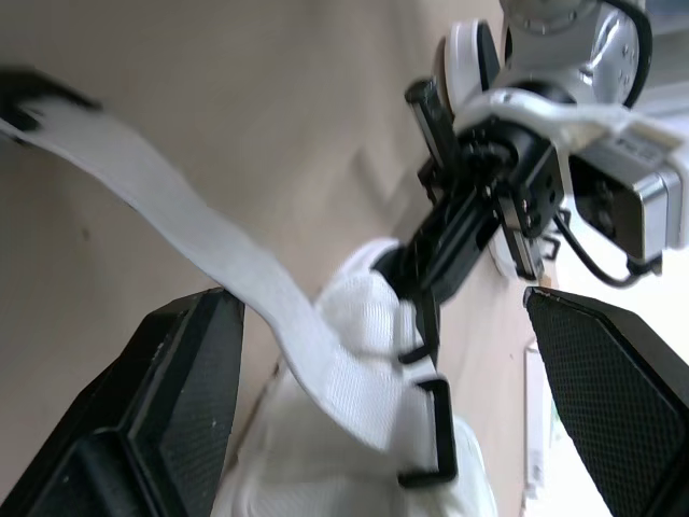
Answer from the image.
Depth comparison between the spot at pixel column 610, row 124 and the spot at pixel column 640, row 350: which is farther?
=> The spot at pixel column 610, row 124
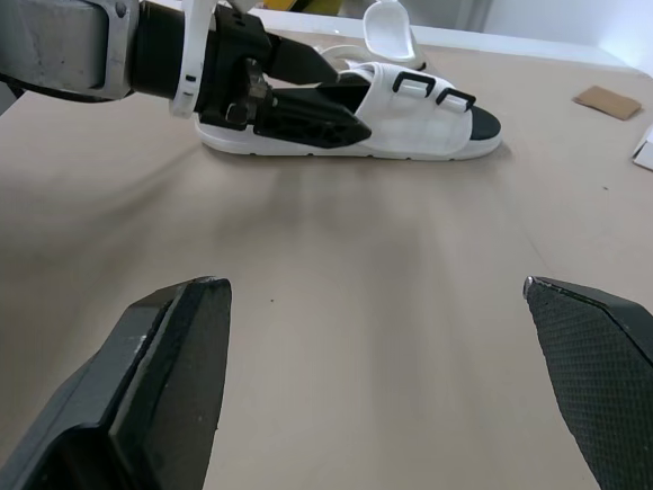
Depth comparison between the spot at pixel column 139, row 157 and the spot at pixel column 202, row 308: which is farther?
=> The spot at pixel column 139, row 157
